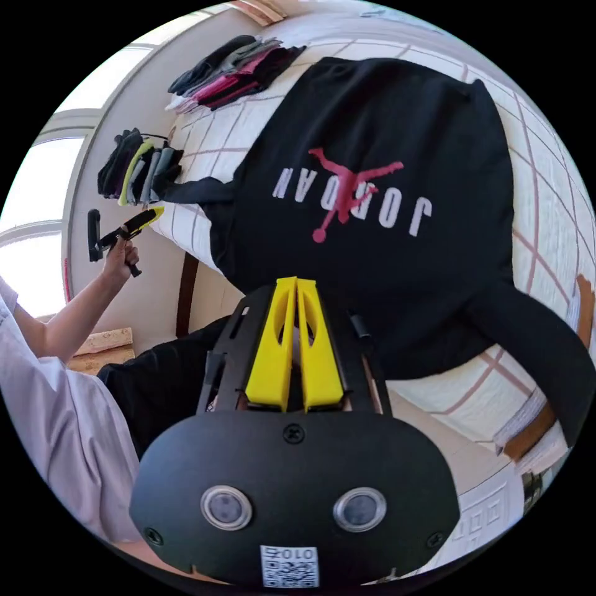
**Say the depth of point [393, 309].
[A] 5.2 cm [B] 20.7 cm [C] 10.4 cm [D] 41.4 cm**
B

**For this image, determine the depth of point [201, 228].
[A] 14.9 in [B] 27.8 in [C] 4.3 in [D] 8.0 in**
A

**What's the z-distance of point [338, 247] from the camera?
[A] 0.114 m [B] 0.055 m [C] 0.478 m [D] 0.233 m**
D

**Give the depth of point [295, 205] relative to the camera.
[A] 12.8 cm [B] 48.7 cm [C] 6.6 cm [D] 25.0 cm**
D

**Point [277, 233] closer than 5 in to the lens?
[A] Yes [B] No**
B

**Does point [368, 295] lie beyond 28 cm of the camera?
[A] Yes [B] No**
B

